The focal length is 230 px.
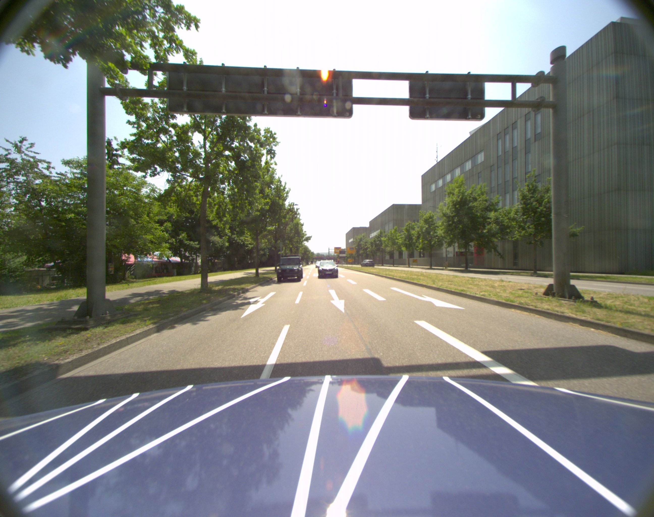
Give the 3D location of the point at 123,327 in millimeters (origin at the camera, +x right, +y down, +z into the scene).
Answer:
(-4976, 1603, 5569)

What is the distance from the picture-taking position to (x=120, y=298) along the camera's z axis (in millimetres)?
9781

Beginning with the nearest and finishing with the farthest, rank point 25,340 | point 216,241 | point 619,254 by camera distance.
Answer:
point 25,340
point 619,254
point 216,241

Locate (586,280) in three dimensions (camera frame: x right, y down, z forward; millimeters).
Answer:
(18530, 1392, 16501)

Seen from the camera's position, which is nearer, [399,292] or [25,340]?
[25,340]

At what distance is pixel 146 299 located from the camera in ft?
32.5

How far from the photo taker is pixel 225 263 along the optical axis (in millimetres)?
46476

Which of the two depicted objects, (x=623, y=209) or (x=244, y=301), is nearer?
(x=244, y=301)

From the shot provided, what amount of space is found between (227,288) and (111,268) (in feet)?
44.0

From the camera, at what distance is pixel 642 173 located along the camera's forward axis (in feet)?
69.5

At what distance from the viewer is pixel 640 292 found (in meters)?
10.3

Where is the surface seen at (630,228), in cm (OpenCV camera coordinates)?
(2796, -298, 2122)

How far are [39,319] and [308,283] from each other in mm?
12176

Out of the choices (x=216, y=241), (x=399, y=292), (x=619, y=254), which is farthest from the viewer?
(x=216, y=241)

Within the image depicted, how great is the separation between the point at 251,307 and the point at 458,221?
93.8 ft

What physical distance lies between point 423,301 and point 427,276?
28.8 ft

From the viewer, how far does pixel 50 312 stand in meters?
7.35

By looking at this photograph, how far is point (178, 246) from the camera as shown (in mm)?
26998

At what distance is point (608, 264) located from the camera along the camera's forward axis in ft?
71.3

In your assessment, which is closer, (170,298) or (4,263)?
(170,298)

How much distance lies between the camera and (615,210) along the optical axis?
69.7 ft

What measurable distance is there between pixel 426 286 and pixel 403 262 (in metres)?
64.0

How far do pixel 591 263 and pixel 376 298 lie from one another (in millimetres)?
28002
